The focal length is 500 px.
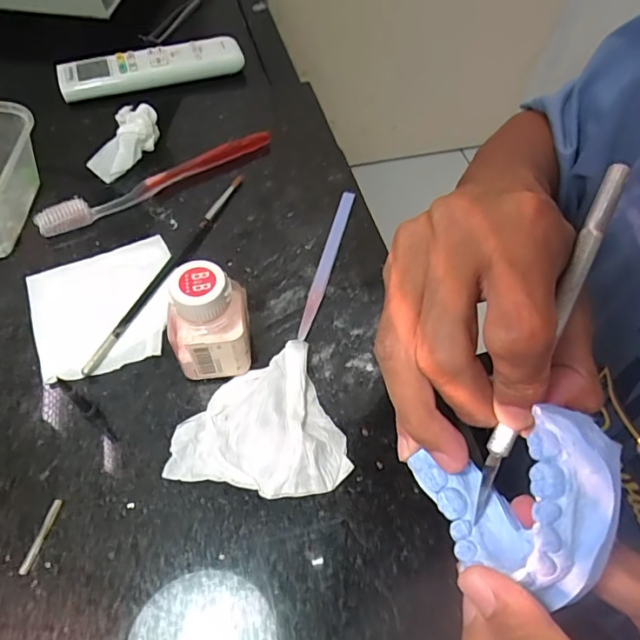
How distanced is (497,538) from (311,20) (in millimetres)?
1350

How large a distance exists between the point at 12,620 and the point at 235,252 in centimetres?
24.1

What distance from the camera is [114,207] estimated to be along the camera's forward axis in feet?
1.221

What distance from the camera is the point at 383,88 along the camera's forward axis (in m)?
1.522

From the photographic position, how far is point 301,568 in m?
0.248

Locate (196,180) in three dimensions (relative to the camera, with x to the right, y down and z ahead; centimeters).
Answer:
(-9.9, -11.2, 40.3)

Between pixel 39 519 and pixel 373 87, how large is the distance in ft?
4.899

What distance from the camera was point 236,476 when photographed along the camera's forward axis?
0.270 meters

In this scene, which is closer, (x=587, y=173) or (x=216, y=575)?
(x=216, y=575)

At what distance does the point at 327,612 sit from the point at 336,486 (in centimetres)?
5.9

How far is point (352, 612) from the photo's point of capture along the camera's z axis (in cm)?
23.8

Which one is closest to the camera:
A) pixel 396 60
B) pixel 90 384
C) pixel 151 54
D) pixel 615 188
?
pixel 615 188

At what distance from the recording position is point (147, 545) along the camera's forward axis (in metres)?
0.252

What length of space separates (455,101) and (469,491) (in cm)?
176.3

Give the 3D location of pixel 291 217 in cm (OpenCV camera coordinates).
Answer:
(-2.1, -7.7, 37.9)

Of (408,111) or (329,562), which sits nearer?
(329,562)

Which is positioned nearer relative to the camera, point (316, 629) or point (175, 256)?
point (316, 629)

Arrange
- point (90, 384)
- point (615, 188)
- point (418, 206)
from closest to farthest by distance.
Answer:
point (615, 188) < point (90, 384) < point (418, 206)

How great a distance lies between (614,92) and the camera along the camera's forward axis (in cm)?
30.8

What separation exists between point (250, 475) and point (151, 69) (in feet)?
1.346

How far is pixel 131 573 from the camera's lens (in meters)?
0.245

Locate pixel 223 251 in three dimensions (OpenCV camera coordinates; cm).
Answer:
(-6.9, -4.9, 36.0)

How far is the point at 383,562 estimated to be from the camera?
25.0cm
